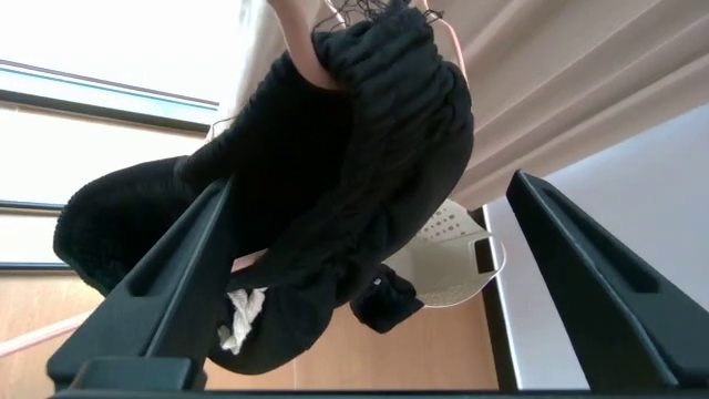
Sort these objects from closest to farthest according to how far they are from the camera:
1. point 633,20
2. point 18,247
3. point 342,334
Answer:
point 633,20 → point 18,247 → point 342,334

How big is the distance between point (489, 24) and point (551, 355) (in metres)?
1.143

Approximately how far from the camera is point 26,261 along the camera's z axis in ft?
3.000

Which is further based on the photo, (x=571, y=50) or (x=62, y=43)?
(x=62, y=43)

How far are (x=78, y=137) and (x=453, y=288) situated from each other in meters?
1.283

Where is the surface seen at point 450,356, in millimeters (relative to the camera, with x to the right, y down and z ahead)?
(387, 607, 1366)

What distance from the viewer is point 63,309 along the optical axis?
91.2cm

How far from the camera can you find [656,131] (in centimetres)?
100.9

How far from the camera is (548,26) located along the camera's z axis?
0.623 metres

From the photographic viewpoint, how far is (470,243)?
3.975 feet

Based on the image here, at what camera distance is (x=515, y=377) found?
1344 mm

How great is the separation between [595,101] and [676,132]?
1.069ft

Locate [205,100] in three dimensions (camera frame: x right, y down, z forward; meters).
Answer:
(-0.511, -0.349, 1.253)

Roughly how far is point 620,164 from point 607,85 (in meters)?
0.418

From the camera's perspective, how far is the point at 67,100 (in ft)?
3.499

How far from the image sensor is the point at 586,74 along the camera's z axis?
2.404ft

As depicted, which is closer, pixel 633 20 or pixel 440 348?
pixel 633 20

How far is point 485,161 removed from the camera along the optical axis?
1.119m

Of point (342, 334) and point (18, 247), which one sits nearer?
point (18, 247)

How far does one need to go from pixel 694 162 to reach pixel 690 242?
211 millimetres

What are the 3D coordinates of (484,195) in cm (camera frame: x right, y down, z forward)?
(55.5, -1.5, 146.5)

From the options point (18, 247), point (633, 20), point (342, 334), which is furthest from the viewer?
point (342, 334)

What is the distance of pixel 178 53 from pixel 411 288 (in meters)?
1.002
